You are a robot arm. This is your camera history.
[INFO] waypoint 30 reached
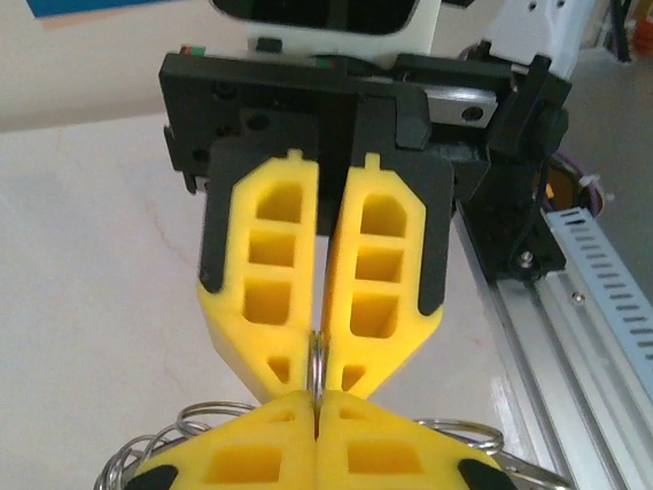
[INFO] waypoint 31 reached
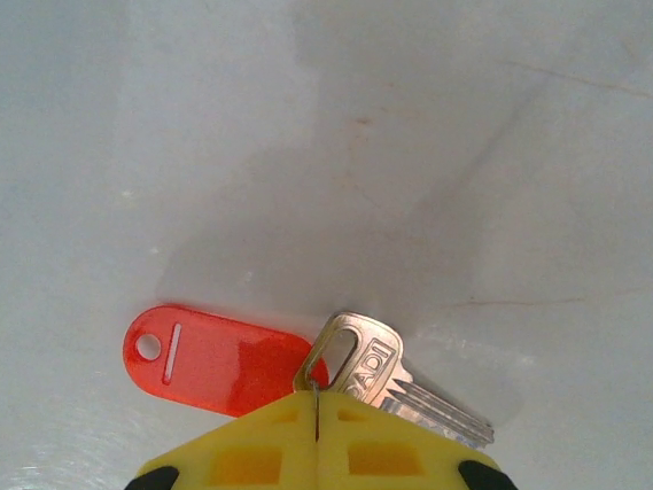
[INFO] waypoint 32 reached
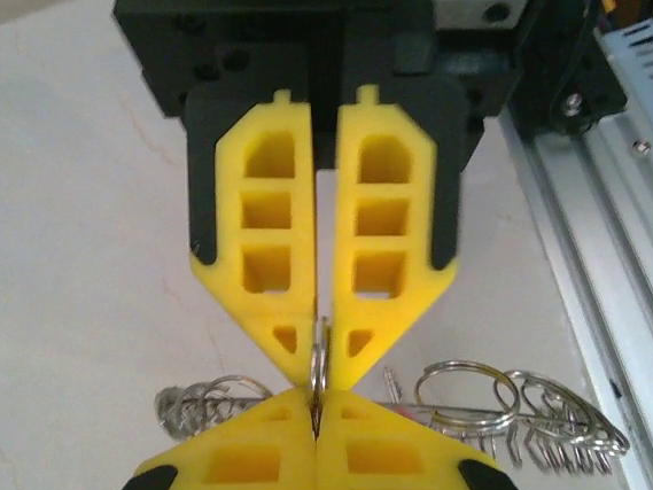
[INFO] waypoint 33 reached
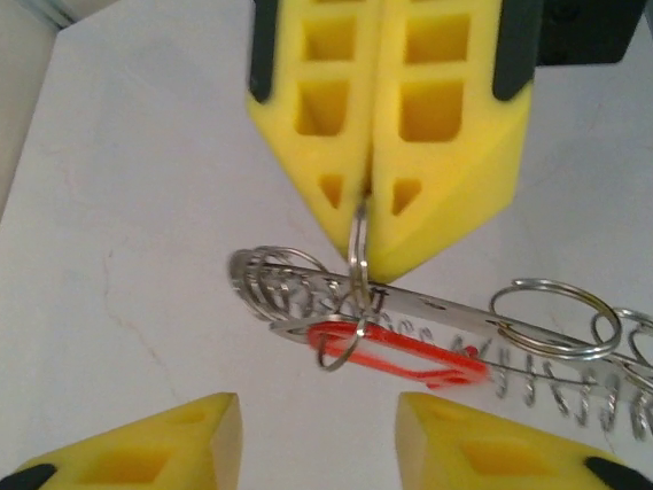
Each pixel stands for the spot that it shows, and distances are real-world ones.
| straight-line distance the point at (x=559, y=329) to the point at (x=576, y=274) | 3.4 cm. |
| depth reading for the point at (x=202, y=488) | 6.6 cm. |
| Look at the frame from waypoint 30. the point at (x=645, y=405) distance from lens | 31.3 cm. |
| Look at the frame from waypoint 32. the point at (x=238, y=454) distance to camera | 7.1 cm. |
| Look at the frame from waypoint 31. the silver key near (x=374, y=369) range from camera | 10.3 cm. |
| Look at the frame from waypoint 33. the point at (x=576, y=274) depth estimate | 26.8 cm. |
